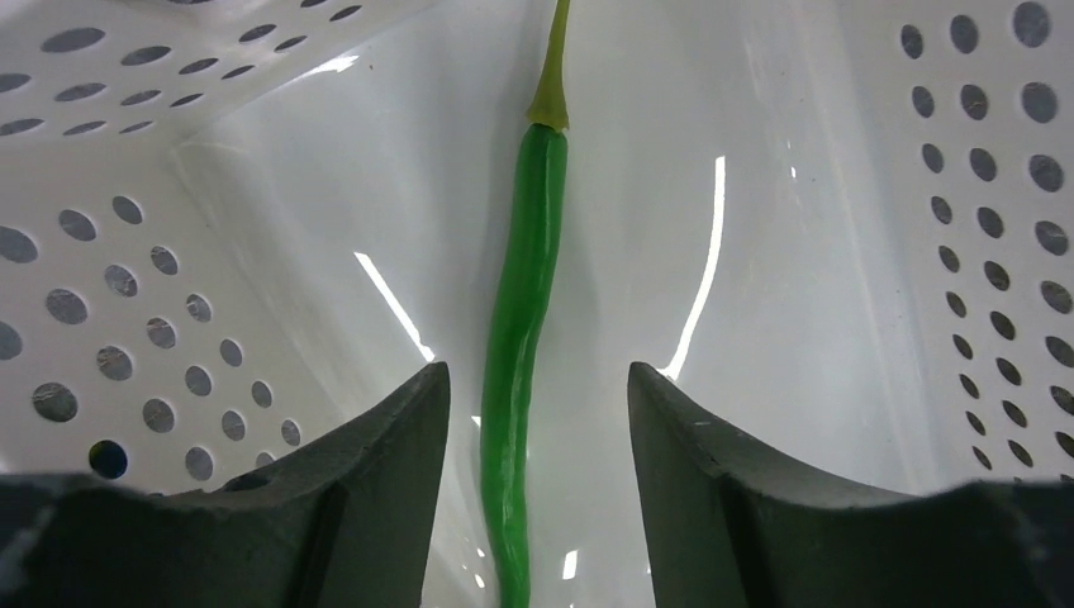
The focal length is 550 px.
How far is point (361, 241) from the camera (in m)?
0.163
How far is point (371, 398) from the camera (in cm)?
18.3
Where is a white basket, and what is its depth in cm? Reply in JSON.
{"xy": [115, 291], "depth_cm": 12.0}
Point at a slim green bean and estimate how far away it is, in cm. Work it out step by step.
Position in the image: (526, 318)
Endpoints: (496, 300), (548, 305)
Span in pixels = sqrt((548 - 496)**2 + (305 - 300)**2) = 52 px
Real span ~ 1.6 cm
Depth = focal length * real span / span in pixels = 550 * 1.6 / 52 = 16.9 cm
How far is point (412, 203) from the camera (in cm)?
15.9
